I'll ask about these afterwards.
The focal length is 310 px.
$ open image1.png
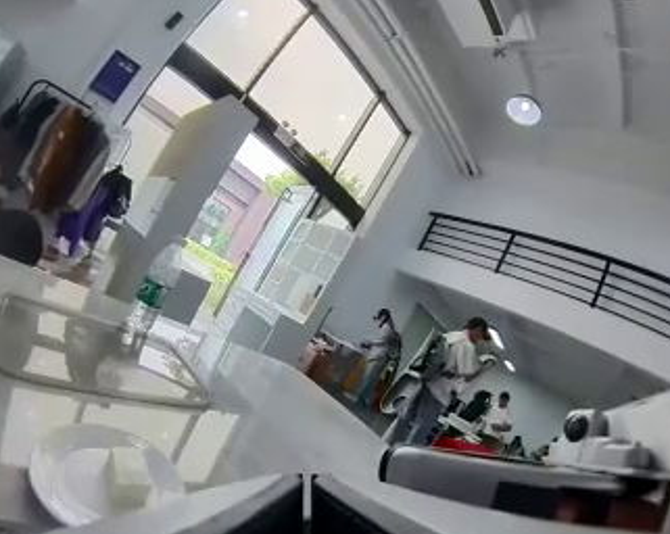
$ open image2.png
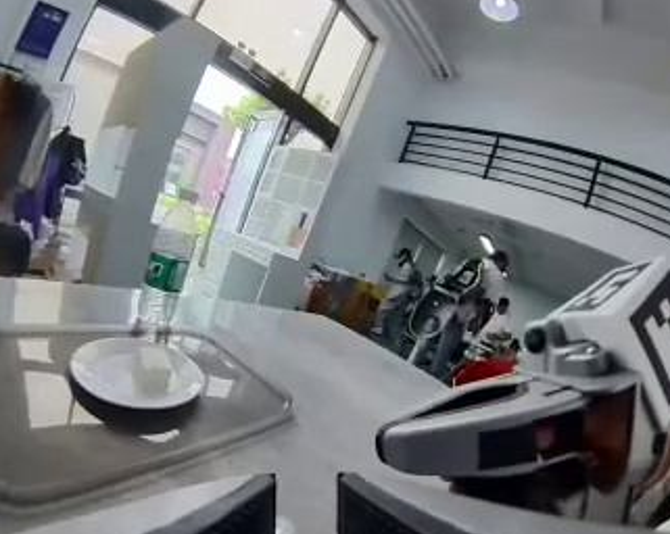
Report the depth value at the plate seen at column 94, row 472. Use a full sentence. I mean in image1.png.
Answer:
The depth of the plate seen at column 94, row 472 is 19 centimeters.
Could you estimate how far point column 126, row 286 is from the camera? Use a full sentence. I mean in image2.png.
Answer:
Judging by eye, point column 126, row 286 is 152 centimeters from the camera.
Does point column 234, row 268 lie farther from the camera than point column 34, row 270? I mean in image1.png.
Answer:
Yes
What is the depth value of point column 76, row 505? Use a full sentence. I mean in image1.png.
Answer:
Along the camera's viewing axis, point column 76, row 505 is 15 centimeters out.
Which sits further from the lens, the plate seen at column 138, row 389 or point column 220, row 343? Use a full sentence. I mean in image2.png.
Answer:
Measured from the camera, the farther of point column 220, row 343 and the plate seen at column 138, row 389 is point column 220, row 343.
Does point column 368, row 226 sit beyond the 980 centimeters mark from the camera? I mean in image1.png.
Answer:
No
